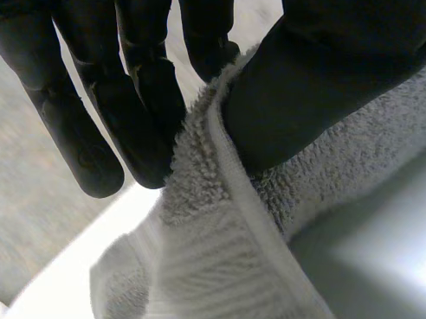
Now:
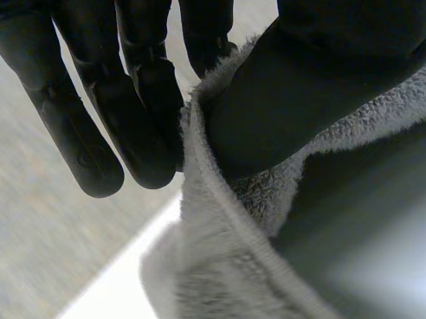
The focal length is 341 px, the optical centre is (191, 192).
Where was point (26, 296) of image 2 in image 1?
[34, 235]
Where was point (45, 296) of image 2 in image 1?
[49, 236]
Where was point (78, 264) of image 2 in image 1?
[76, 211]
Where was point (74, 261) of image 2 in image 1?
[72, 209]
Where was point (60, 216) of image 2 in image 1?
[61, 171]
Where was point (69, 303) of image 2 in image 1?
[69, 242]
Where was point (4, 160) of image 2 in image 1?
[13, 122]
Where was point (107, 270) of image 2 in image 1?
[100, 217]
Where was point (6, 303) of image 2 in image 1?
[18, 239]
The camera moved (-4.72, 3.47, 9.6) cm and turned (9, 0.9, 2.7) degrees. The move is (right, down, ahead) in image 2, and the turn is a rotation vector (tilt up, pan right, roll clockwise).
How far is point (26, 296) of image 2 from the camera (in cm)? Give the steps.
Match in image 1: (34, 235)
Lens distortion: small
Corrected for the turn = (34, 235) rotated by (-9, -0.9, -2.7) degrees = (25, 299)
Shift in y = 299 − 296 = 3 px, too small to triangulate
Depth ≈ 53.4 cm
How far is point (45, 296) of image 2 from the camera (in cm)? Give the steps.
Match in image 1: (49, 236)
Lens distortion: small
Corrected for the turn = (49, 236) rotated by (-9, -0.9, -2.7) degrees = (41, 300)
Shift in x = 41 − 45 = -4 px, too small to triangulate
Depth ≈ 54.2 cm
